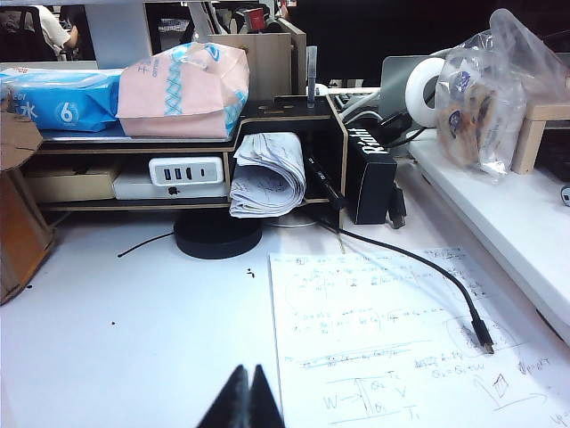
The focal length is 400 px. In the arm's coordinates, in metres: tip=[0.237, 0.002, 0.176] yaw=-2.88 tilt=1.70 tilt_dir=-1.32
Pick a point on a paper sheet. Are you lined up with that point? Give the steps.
Paper sheet: pixel (401, 339)
Where the gripper would land, going straight down: below the image
Offset right in the image ≈ 0.092 m
Offset up in the image ≈ 0.188 m
Image right, in the arm's axes = (cos(yaw), sin(yaw)) = (cos(-2.88), sin(-2.88)) = (-0.966, -0.259)
Image up, in the arm's axes = (-sin(yaw), cos(yaw)) = (0.259, -0.966)
Move = offset right * image right + offset up * image up = 0.092 * (-0.966, -0.259) + 0.188 * (0.259, -0.966) = (-0.040, -0.205) m
Goal = tip + move = (0.237, 0.002) + (-0.040, -0.205) = (0.197, -0.203) m
Length of the move = sqrt((-0.040)^2 + (-0.205)^2) = 0.209 m
Lined up (within 0.02 m)? 0.209 >= 0.02, so no
